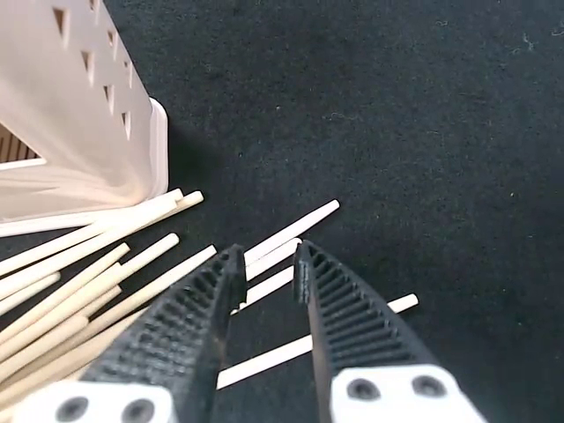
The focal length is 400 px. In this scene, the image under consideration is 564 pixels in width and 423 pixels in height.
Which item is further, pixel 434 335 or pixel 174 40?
pixel 174 40

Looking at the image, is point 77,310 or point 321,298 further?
point 77,310

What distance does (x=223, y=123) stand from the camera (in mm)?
211

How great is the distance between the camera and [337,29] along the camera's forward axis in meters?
0.230

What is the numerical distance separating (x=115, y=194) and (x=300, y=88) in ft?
0.360

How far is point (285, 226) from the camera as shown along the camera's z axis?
18.7 cm

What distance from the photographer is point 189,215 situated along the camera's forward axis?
19.2 centimetres

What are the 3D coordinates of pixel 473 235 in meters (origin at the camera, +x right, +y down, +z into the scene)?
(0.088, 0.013, 0.179)

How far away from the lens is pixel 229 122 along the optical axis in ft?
0.692

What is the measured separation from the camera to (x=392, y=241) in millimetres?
181

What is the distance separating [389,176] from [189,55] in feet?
0.432

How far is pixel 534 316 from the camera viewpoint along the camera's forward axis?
0.541 ft

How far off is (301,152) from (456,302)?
0.321ft

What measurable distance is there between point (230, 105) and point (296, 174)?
5.5cm

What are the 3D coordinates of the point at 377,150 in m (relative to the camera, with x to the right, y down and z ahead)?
(0.050, -0.028, 0.199)

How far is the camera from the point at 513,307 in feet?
0.548
